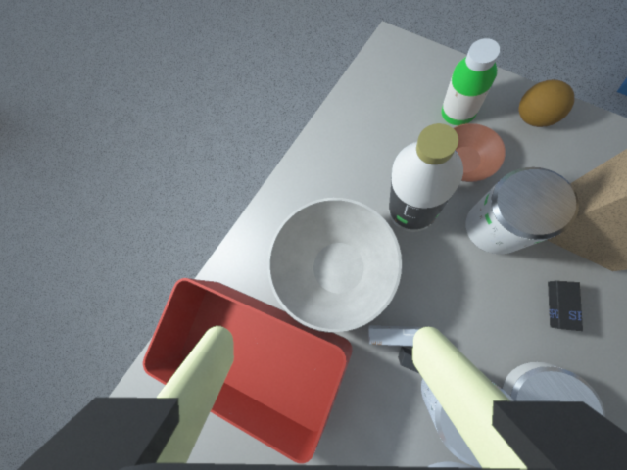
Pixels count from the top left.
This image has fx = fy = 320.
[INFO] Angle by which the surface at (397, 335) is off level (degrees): 0
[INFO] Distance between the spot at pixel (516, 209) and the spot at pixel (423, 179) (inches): 4
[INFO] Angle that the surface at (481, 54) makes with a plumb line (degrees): 90
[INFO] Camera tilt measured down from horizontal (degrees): 74
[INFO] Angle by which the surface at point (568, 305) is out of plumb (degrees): 90
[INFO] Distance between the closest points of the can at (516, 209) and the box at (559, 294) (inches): 2
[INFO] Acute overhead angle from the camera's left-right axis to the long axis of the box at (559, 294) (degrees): 85
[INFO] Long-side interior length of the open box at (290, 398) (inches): 9
